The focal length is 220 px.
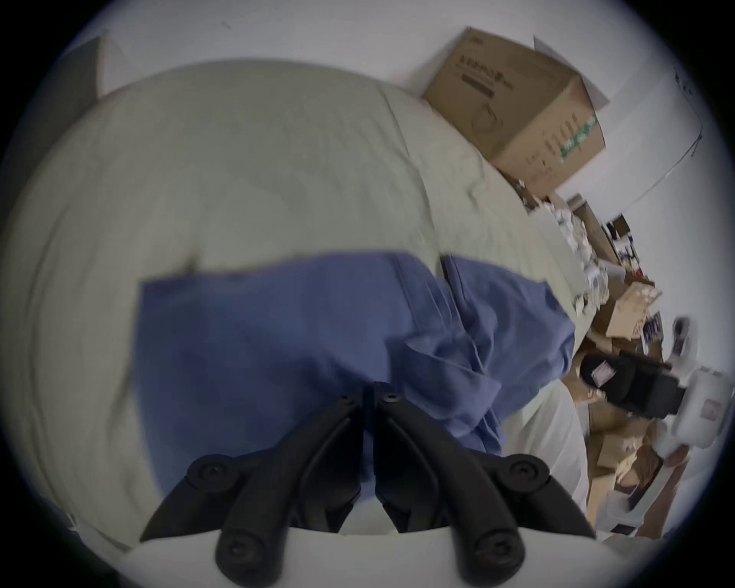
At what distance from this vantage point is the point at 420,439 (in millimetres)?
60

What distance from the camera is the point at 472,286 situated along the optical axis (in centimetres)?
19.5

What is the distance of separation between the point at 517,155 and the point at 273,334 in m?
0.849

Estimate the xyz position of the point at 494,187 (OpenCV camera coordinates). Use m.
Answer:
(0.312, -0.266, 0.437)

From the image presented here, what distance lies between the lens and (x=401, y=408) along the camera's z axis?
3.00 inches

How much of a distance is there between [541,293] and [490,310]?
127mm

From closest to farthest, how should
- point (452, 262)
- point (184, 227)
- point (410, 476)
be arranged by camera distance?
1. point (410, 476)
2. point (184, 227)
3. point (452, 262)

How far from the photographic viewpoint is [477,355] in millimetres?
146

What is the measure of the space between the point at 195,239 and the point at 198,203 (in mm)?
41

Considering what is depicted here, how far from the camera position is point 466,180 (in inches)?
14.29

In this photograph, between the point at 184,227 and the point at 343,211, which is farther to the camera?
the point at 343,211

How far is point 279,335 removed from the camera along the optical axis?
11.5cm

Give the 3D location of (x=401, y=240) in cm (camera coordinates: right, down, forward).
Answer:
(3.3, -5.4, 20.9)

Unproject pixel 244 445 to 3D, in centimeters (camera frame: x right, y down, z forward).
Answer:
(-6.7, 8.2, 8.8)

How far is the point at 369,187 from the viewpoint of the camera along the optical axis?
22.7 cm

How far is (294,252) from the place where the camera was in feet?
0.520

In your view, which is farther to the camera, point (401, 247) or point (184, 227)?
point (401, 247)

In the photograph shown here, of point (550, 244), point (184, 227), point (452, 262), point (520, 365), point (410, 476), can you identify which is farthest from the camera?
point (550, 244)

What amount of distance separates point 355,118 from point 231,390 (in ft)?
1.419

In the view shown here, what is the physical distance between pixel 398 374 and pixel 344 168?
0.736 feet

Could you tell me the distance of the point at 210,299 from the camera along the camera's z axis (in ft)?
0.351

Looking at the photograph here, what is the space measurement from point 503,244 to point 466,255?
0.431 ft

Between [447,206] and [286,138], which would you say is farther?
[447,206]
